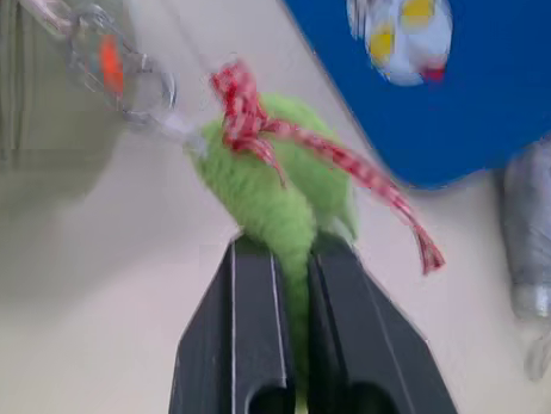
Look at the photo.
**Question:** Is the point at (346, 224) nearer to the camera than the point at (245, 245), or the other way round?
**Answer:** The point at (245, 245)

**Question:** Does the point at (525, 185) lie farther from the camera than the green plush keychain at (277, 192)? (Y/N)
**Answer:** Y

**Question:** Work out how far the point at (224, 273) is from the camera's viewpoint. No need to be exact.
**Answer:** 7 centimeters

